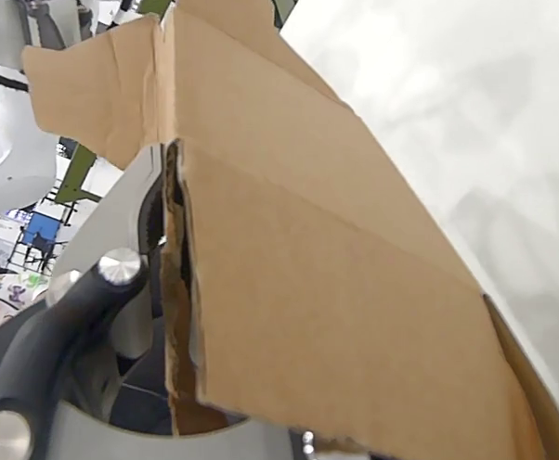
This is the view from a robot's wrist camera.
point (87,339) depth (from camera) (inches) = 3.0
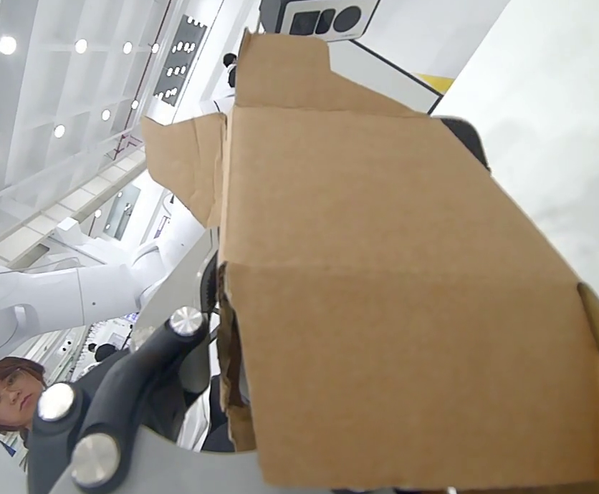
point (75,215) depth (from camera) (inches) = 214.6
